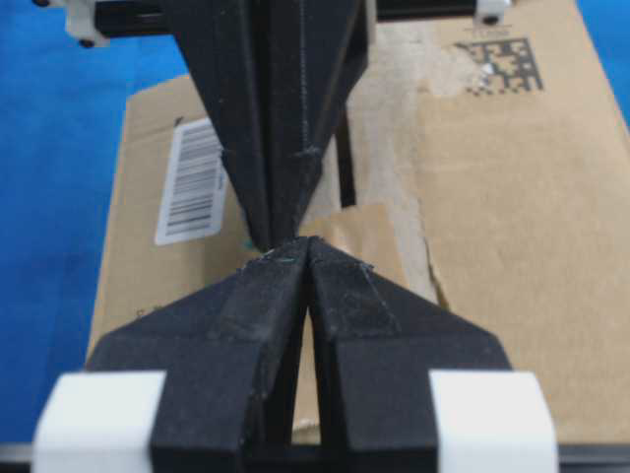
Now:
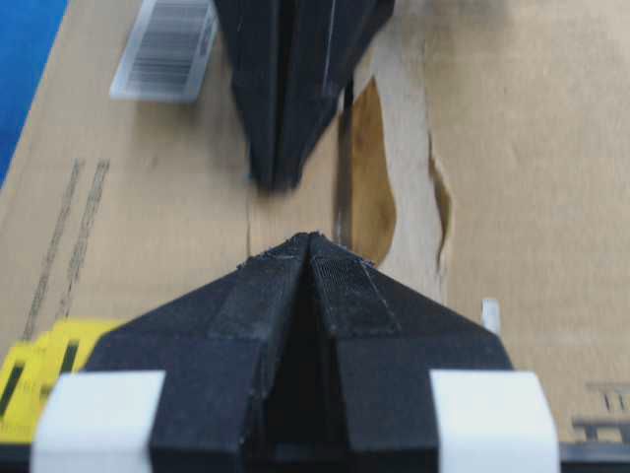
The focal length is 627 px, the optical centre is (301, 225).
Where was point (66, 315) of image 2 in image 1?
hidden
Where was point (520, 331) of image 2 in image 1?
hidden
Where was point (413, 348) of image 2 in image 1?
on the gripper
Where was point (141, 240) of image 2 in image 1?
hidden
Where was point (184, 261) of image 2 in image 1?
hidden
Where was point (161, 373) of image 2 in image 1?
on the gripper
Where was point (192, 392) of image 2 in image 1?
on the gripper
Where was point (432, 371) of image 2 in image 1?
on the gripper
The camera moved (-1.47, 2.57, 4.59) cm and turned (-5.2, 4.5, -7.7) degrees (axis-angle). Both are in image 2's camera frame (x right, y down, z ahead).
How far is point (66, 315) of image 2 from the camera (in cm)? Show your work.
Same point in image 1: hidden, so can't triangulate
Depth by eye ≈ 14.8 cm
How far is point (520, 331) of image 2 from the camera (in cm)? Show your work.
Same point in image 1: hidden, so can't triangulate
Depth by eye ≈ 13.9 cm
